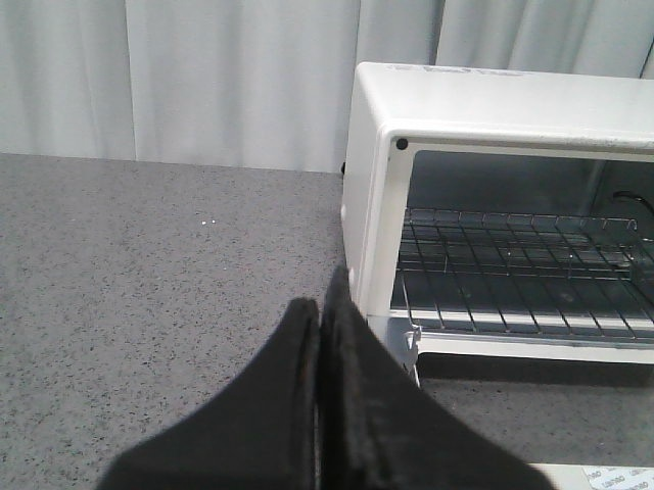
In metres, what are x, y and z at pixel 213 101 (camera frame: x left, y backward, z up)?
(0.165, -0.722, 0.174)

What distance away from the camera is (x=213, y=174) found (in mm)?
740

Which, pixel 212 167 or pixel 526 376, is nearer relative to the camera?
pixel 526 376

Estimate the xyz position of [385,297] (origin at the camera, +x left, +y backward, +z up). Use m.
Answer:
(-0.046, -0.399, -0.060)

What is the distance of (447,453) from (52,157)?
2.691 feet

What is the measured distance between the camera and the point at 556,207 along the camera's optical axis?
1.831ft

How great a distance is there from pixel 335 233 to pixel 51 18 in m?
0.469

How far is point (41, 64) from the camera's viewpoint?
691 millimetres

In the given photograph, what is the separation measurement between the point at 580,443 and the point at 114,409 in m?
0.333

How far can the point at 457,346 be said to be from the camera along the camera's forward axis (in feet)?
1.264

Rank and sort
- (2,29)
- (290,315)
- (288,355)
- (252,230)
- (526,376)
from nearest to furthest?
(288,355) → (290,315) → (526,376) → (252,230) → (2,29)

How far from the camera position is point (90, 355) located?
15.96 inches

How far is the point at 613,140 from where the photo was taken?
0.328 meters

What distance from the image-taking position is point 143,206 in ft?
2.084

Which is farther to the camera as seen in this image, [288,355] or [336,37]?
[336,37]

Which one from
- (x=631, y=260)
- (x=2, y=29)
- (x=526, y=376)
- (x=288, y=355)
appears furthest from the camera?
(x=2, y=29)

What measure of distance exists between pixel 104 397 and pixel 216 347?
0.090 meters

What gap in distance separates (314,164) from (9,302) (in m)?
0.444

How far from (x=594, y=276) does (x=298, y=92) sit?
445 mm

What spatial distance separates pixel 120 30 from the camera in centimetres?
67.1

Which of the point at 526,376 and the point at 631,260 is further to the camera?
the point at 631,260

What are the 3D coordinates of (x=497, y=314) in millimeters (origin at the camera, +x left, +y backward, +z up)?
(-143, -425, -78)

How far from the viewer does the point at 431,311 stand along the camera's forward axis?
418mm
